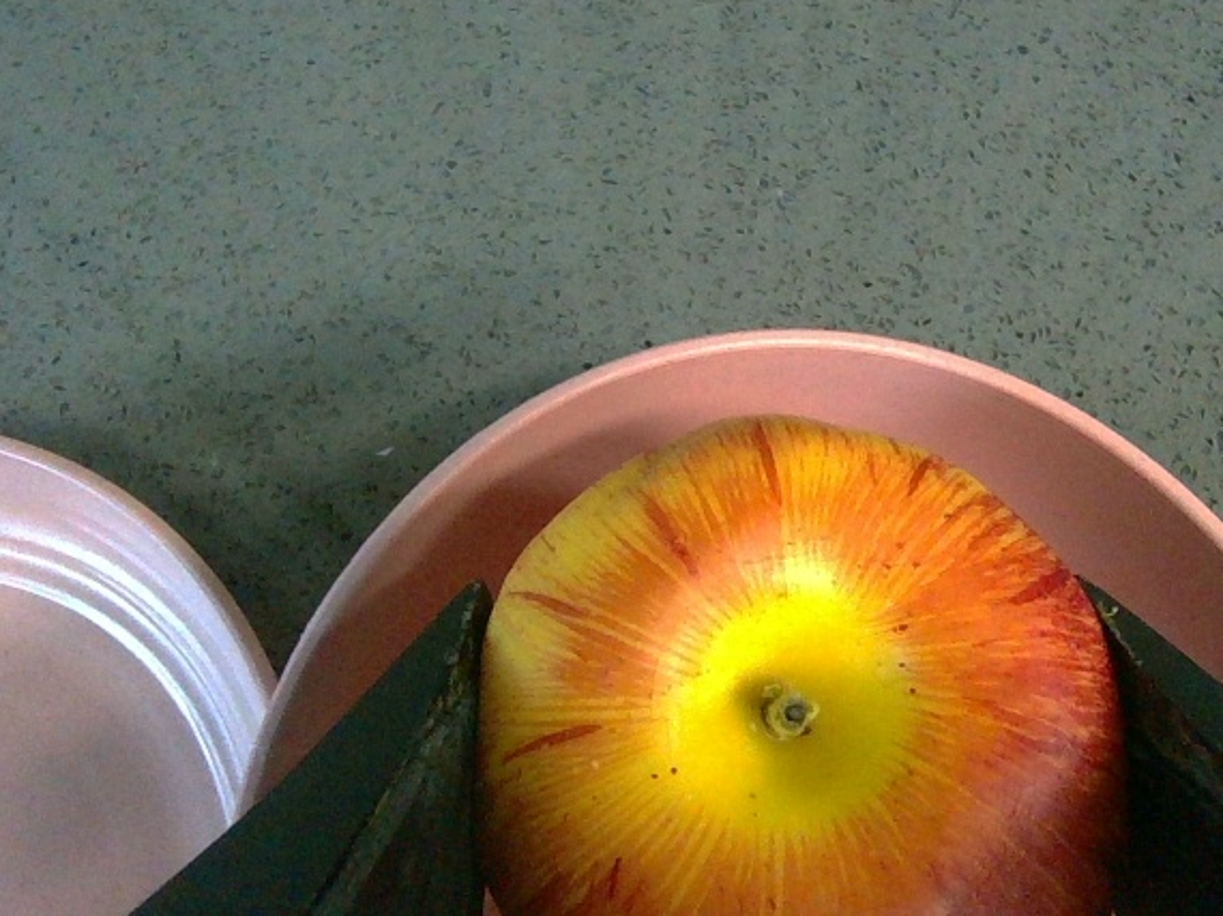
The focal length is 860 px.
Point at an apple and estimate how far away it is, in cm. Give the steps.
Location: (792, 678)
Edge pixels: (483, 666), (1110, 666)
Apparent size = 1110 - 483 = 627 px
True size ~ 6.0 cm
Distance from the camera = focal length * true size / apparent size = 860 * 6.0 / 627 = 8.2 cm
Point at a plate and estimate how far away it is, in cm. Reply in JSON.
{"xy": [134, 670], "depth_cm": 14.1}
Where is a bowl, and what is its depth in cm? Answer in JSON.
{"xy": [1110, 509], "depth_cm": 11.9}
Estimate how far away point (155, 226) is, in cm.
20.5
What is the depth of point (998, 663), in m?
0.08
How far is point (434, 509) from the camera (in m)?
0.11
